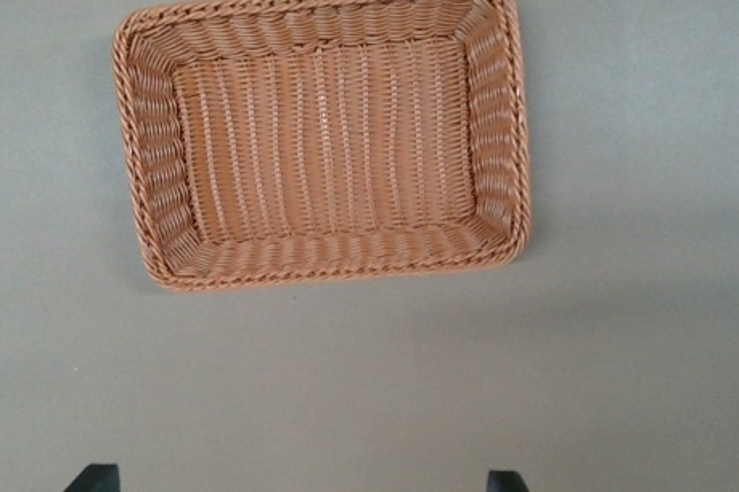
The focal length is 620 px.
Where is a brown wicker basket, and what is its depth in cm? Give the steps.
Position in the image: (315, 134)
Edge pixels: (125, 153), (525, 116)
Span in pixels = √((525 - 125)² + (153 - 116)²) = 402 px
Real span ≈ 34.5 cm
Distance from the camera = focal length × real span / span in pixels = 620 × 34.5 / 402 = 53.2 cm
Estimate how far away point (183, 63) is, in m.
0.578
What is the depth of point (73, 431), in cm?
64.5
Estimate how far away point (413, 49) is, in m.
0.574
